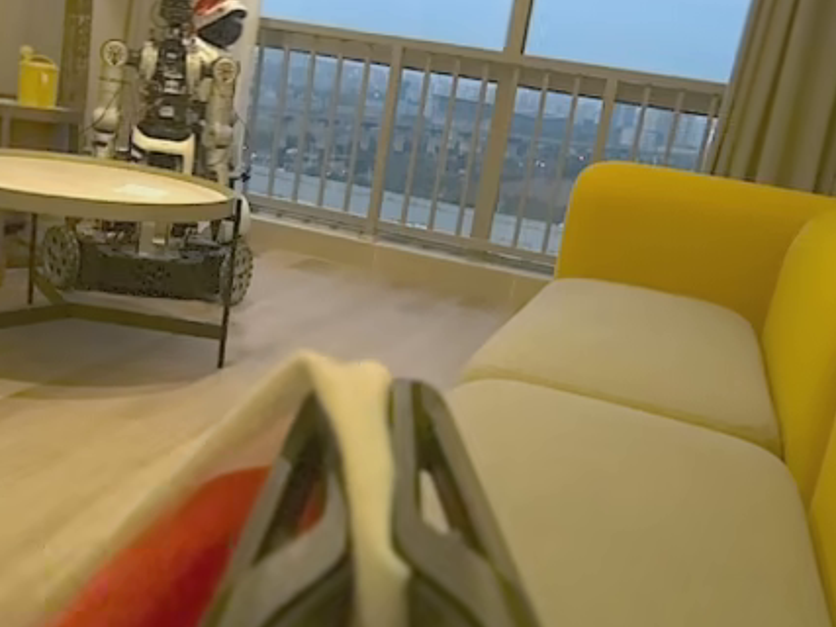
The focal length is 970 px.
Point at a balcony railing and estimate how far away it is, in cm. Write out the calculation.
Position in the image: (423, 140)
Opposite edges: (463, 249), (492, 52)
Span in pixels = √((492 - 463)² + (249 - 52)²) = 199 px
Actual span ≈ 67.7 cm
Distance from the camera = focal length × actual span / span in pixels = 970 × 67.7 / 199 = 330.0 cm
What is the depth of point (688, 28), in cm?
301.4
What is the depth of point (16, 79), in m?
2.974
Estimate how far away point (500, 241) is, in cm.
333.0
